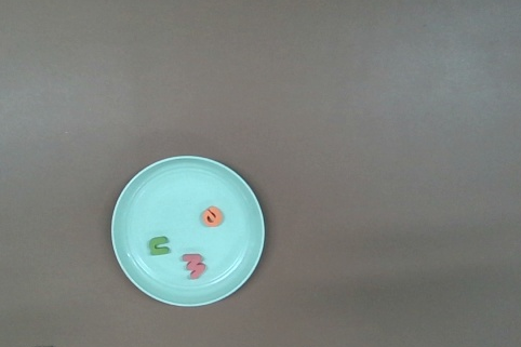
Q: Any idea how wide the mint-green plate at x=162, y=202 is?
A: 19.9 cm
